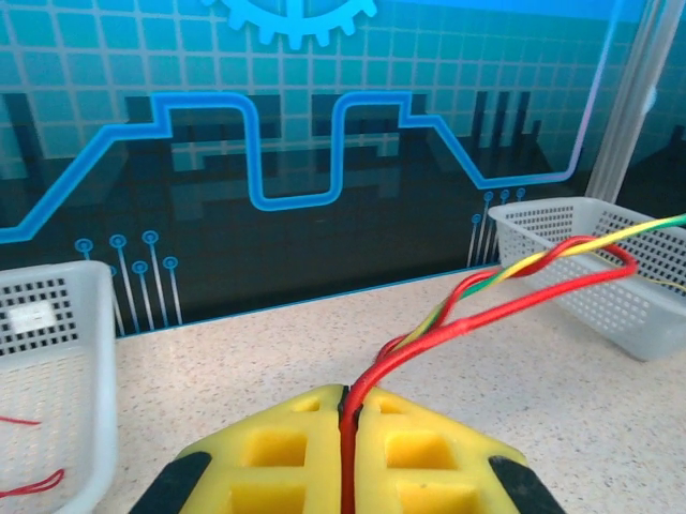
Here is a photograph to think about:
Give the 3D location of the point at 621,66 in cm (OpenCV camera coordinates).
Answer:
(47.7, -32.5, 70.7)

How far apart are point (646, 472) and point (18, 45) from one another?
2.366ft

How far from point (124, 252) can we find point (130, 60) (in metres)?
0.222

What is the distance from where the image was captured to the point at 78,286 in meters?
0.487

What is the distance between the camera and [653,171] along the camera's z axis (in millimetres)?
720

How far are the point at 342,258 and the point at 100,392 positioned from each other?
0.398 meters

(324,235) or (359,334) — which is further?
(324,235)

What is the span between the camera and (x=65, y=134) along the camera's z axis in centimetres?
44.1

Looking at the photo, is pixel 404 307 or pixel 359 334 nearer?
pixel 359 334

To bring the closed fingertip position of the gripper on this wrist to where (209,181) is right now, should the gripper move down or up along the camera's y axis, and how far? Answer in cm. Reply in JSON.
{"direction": "up", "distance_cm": 12.8}

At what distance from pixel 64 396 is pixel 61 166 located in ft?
0.811

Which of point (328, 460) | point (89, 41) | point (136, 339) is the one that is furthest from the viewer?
point (136, 339)

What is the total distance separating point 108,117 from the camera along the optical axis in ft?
1.479

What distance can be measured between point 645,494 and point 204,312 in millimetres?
536

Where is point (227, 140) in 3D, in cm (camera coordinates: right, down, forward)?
(-14.1, -14.2, 51.0)

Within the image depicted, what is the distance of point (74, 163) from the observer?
0.455 m

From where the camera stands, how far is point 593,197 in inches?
31.63

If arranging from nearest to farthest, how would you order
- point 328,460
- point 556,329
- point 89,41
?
1. point 328,460
2. point 89,41
3. point 556,329

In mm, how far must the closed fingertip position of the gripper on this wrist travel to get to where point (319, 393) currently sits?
12

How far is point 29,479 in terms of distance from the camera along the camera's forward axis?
354 mm

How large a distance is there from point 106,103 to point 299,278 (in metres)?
0.335

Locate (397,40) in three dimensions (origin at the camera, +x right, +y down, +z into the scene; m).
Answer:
(0.071, -0.283, 0.542)

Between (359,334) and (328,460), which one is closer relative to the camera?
(328,460)

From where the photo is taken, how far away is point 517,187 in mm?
736

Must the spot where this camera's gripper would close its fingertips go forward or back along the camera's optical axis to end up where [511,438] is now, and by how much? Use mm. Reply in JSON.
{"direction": "forward", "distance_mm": 324}

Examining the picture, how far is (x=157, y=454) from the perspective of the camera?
1.265ft

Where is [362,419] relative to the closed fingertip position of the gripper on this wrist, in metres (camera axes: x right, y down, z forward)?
(0.002, -0.005, -0.018)
